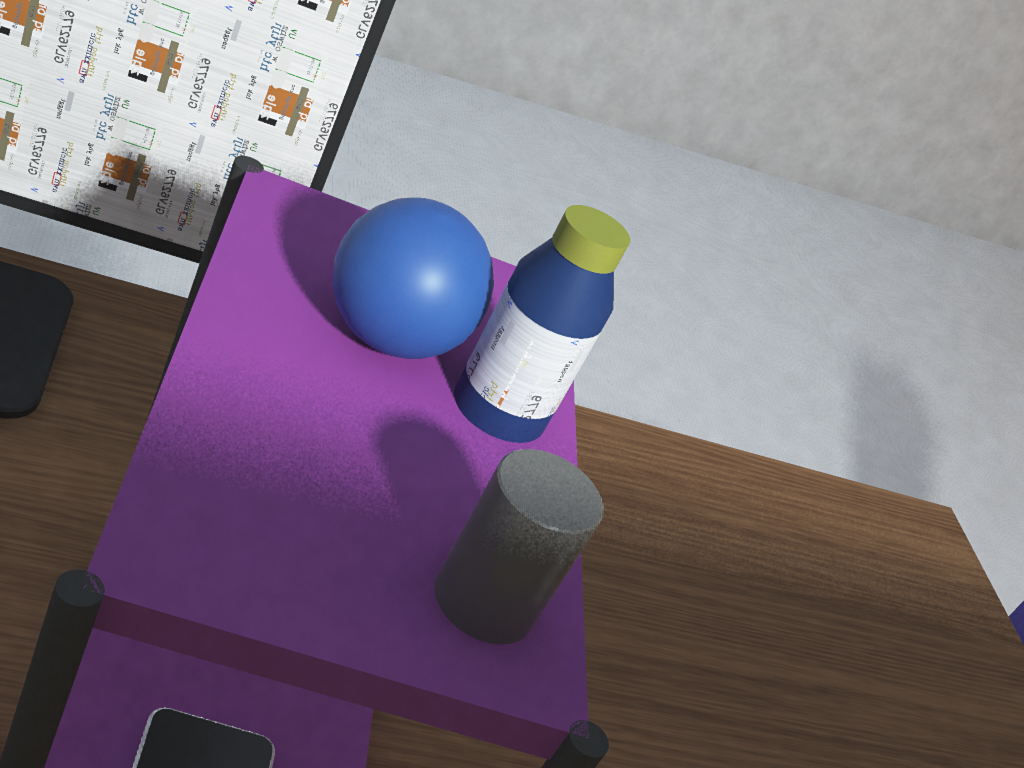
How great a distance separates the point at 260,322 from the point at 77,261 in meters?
1.658

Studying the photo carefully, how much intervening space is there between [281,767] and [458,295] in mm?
351

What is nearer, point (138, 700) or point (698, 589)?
point (138, 700)

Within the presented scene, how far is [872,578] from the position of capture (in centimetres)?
118.5

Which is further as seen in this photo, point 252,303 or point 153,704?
point 153,704

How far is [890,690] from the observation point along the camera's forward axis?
1.069m

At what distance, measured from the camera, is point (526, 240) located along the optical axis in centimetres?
279.4

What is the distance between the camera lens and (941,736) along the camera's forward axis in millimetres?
1051

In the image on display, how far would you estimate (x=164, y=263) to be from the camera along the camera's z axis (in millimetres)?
2193

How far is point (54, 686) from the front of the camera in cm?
43.3

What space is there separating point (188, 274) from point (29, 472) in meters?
1.372

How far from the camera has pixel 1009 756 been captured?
106.7 cm

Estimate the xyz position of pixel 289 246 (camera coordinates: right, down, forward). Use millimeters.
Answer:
(-107, -66, 619)

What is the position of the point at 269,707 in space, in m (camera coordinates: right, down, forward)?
(-0.147, 0.197, 0.780)

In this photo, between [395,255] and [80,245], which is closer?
[395,255]

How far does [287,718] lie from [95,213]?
37.1cm

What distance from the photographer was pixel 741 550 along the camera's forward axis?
113.4cm
